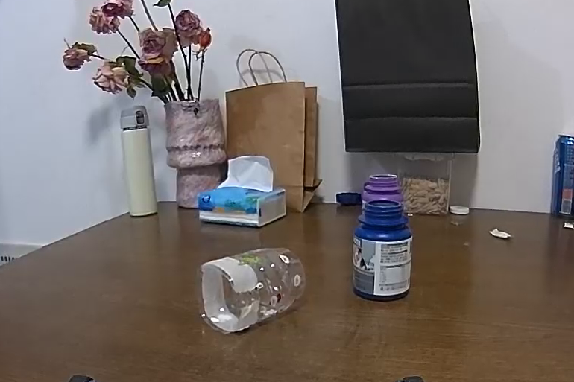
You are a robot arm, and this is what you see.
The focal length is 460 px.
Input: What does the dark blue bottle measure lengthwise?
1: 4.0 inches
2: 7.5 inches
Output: 1
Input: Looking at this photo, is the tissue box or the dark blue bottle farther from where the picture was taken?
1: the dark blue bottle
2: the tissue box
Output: 2
